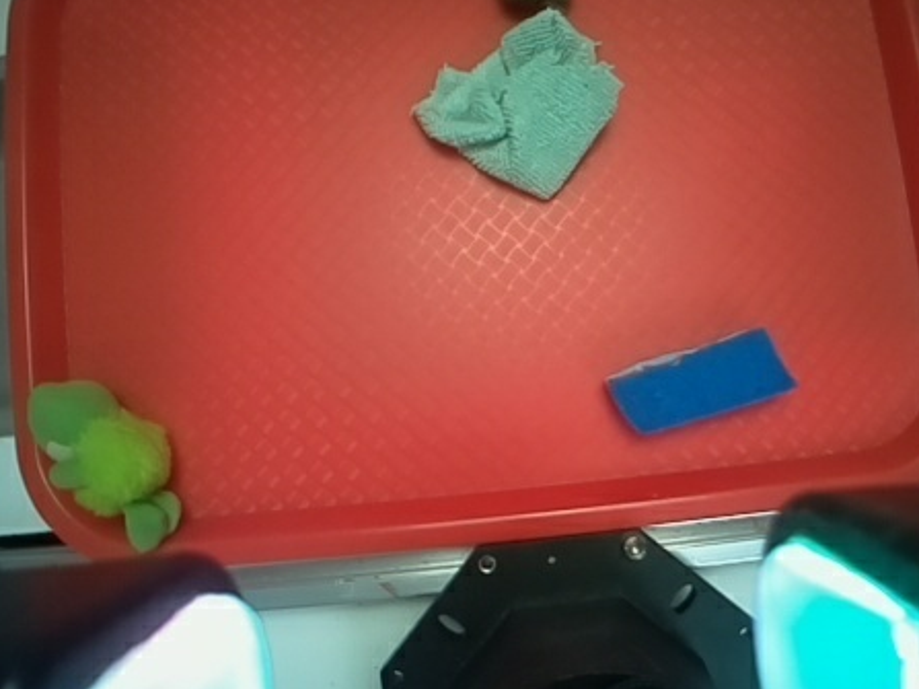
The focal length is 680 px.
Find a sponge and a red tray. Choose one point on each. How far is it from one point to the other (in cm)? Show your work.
Sponge: at (702, 381), depth ~ 26.2 cm
Red tray: at (307, 509), depth ~ 27.6 cm
Gap across the image ~ 16.6 cm
Depth gap = 27.6 - 26.2 = 1.4 cm
Total distance = sqrt(gap across the image**2 + depth gap**2) = sqrt(16.6**2 + 1.4**2) = 16.7 cm
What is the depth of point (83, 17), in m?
0.29
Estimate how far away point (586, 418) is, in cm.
28.4
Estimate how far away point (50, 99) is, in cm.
28.2
